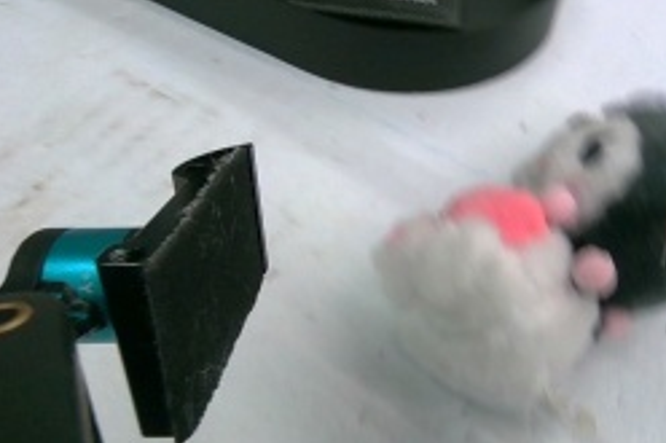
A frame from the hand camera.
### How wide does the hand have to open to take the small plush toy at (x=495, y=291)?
5.4 cm

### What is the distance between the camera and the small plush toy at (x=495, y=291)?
12.8 cm

